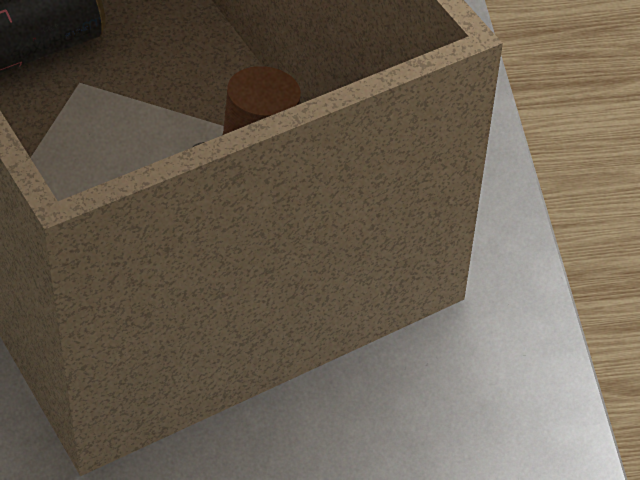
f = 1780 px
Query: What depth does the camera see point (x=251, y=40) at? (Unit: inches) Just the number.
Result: 47.8
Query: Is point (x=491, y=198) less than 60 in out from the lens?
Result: yes
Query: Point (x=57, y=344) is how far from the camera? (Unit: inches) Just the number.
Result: 36.2
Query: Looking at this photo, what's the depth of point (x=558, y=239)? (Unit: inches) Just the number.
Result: 76.1
